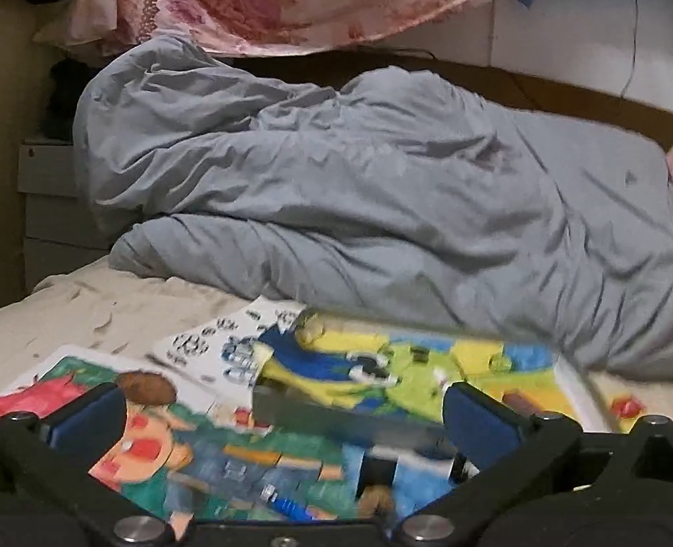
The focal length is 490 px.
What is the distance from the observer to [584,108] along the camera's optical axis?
1.311 metres

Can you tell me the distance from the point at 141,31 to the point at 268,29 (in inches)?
13.69

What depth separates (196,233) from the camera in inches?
29.98

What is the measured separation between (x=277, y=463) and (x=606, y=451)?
12.94 inches

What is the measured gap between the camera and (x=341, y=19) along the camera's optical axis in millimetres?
1214

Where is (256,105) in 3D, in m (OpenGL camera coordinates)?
(-0.152, 0.327, -0.912)

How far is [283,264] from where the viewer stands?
0.712 meters

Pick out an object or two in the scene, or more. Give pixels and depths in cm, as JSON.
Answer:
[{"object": "grey duvet", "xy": [378, 183], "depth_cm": 71.5}]

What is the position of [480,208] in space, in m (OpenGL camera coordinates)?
(0.215, 0.095, -0.709)

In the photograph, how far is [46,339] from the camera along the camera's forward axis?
0.487 meters

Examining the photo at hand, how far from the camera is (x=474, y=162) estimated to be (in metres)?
0.782

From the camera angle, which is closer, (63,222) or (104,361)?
(104,361)

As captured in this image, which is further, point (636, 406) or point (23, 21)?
point (23, 21)

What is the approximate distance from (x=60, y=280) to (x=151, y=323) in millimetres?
223

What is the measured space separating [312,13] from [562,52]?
2.585 ft

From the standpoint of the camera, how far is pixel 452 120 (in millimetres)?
855

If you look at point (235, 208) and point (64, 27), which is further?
point (64, 27)

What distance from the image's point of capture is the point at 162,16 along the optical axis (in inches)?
44.69
